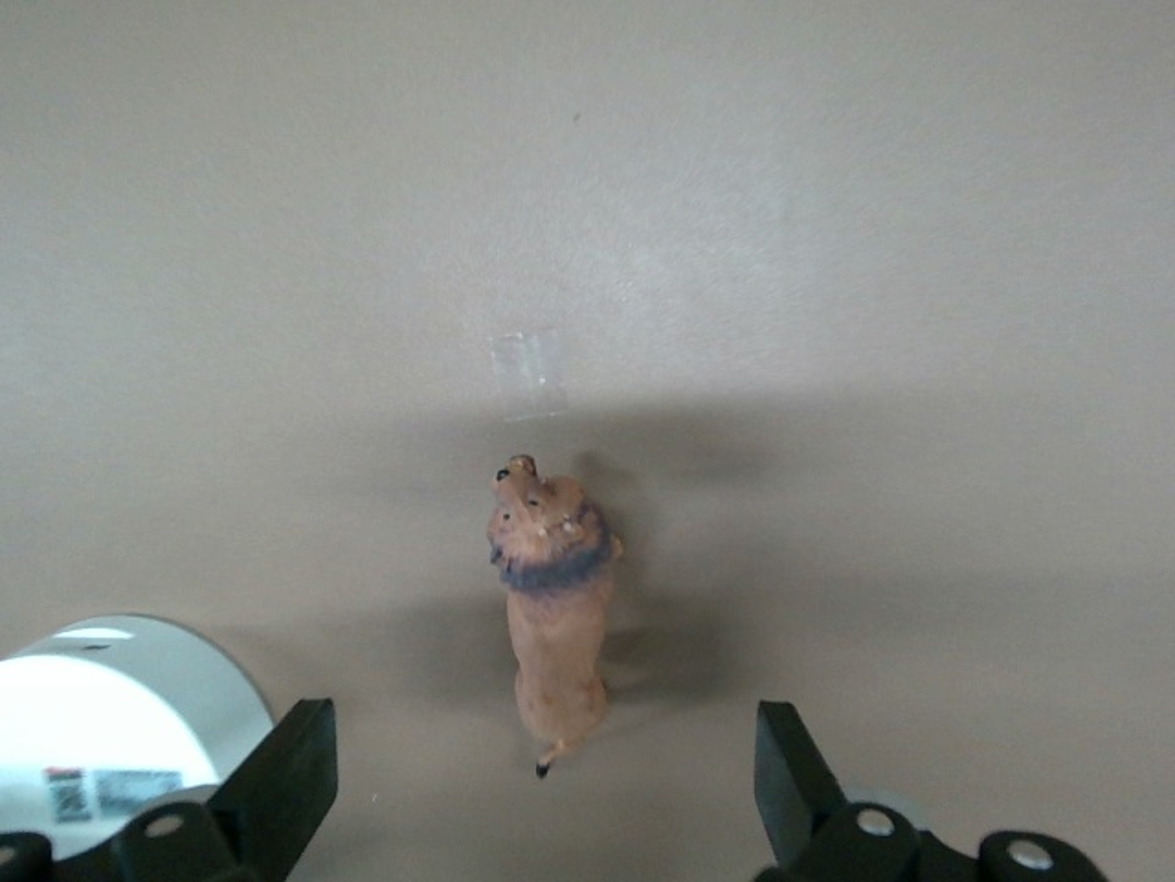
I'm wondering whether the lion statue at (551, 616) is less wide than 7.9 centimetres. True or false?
True.
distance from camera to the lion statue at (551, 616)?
It's 20.9 centimetres away.
